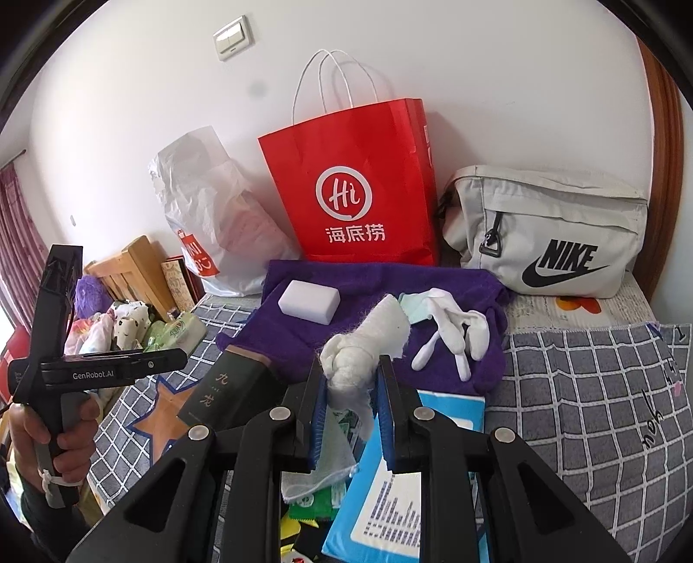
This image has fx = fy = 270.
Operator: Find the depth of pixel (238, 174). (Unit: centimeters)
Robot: 40.8 cm
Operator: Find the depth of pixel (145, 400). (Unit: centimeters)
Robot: 33.3 cm
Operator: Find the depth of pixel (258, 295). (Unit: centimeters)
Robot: 49.6 cm
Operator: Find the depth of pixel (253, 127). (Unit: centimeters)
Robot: 43.8 cm
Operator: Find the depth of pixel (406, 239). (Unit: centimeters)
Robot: 37.9 cm
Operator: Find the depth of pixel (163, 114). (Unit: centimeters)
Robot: 45.0 cm
